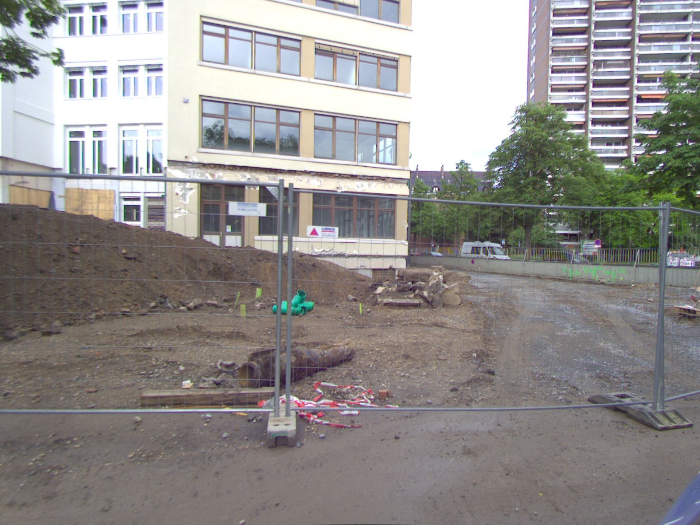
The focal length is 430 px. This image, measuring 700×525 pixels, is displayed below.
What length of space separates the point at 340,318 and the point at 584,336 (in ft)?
16.2

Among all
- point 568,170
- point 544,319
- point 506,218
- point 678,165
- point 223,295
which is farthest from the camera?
point 506,218

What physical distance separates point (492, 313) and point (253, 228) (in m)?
15.1

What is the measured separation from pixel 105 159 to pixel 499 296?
25355 millimetres

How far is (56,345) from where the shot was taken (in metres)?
6.32

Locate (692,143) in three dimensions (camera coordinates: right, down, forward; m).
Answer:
(17.01, -5.69, 20.94)

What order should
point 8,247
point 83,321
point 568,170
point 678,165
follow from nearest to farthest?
point 83,321 → point 8,247 → point 678,165 → point 568,170

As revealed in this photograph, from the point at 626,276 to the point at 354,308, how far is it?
17634 millimetres

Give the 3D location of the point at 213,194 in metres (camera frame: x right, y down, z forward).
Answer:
(-8.71, -4.19, 28.12)

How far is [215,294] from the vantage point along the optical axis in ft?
39.4

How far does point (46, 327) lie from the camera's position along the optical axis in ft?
24.5

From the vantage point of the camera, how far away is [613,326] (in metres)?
9.42

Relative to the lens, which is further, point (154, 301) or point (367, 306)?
point (367, 306)

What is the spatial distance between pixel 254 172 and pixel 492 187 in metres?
22.7

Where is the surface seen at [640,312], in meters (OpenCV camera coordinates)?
(7.79, 1.30, 11.40)

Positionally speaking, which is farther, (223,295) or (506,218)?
(506,218)

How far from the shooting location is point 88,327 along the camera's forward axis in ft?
24.7

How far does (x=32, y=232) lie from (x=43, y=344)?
171 inches

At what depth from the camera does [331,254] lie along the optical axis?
2439 centimetres

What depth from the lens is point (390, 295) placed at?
38.2 feet

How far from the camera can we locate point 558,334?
851 centimetres

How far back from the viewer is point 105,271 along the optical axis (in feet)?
31.4

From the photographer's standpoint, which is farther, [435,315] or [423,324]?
[435,315]
